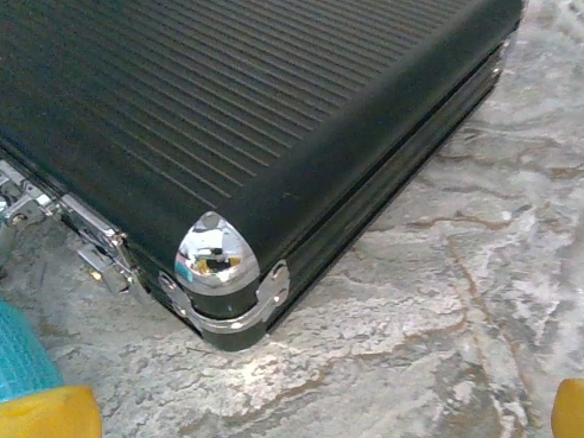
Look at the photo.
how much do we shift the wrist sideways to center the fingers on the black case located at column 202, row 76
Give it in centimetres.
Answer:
4.0 left
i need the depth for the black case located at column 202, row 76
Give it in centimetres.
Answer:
15.4
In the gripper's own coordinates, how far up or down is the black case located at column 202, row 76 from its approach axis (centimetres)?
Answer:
5.3 up
